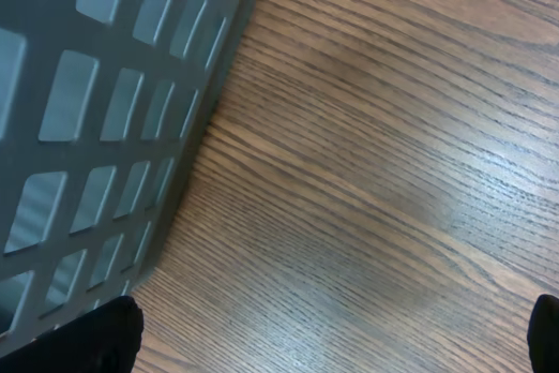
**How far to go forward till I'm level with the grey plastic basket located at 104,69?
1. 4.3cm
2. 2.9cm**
1

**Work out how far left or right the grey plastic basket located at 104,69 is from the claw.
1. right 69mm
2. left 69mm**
2

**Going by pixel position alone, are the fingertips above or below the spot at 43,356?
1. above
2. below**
1

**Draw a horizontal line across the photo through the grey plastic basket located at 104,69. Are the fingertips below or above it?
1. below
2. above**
1

